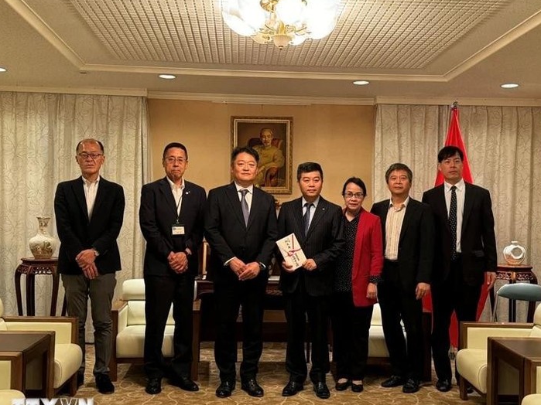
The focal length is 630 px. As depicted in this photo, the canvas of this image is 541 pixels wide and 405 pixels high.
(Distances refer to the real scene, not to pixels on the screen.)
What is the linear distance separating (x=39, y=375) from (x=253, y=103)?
398 centimetres

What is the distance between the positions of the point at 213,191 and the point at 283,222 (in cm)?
52

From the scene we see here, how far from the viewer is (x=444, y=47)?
4825mm

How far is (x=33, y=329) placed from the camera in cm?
406

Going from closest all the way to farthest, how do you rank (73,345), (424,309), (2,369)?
(2,369)
(73,345)
(424,309)

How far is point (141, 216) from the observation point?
168 inches

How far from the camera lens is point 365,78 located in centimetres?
577

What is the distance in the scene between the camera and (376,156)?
6683 mm

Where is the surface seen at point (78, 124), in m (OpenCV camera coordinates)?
(-1.97, -0.81, 6.50)

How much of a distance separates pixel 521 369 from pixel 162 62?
376 cm

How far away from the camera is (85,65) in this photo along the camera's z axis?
5536mm

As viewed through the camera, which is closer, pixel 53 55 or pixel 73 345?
pixel 73 345

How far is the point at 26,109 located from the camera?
6449 mm

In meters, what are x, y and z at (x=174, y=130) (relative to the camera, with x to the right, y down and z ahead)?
(-1.04, -0.78, 6.82)

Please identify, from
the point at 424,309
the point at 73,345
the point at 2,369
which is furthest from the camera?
the point at 424,309

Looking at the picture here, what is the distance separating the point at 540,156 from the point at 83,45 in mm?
4741

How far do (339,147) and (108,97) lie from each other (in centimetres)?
250

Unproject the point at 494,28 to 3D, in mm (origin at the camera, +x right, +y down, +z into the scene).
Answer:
(1526, -1185, 4292)

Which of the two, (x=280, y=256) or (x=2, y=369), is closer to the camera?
(x=2, y=369)

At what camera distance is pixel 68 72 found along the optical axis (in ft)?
18.7

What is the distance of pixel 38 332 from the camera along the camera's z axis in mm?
3568

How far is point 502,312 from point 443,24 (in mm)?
3574

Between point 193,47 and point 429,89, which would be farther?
point 429,89
